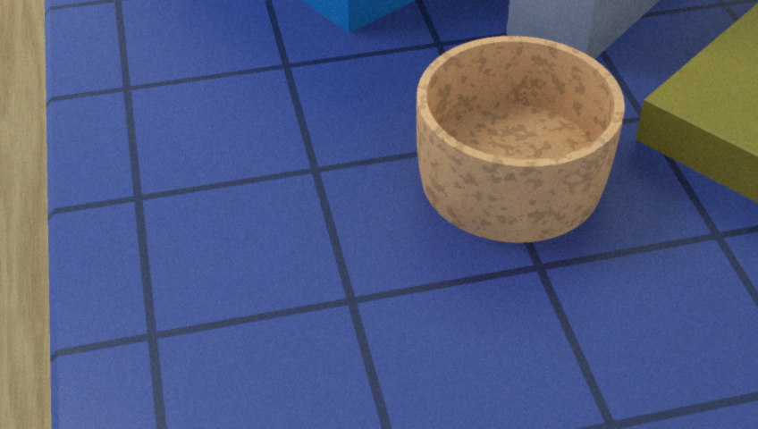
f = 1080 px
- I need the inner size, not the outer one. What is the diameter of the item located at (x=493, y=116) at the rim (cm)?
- 4.6 cm
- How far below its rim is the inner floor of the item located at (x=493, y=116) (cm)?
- 2.0 cm
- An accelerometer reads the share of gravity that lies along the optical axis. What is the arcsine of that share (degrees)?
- 45°
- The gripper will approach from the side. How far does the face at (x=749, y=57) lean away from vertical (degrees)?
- 90°
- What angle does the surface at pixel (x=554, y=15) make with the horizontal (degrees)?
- 90°
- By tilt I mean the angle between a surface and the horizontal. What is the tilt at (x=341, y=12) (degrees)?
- 90°
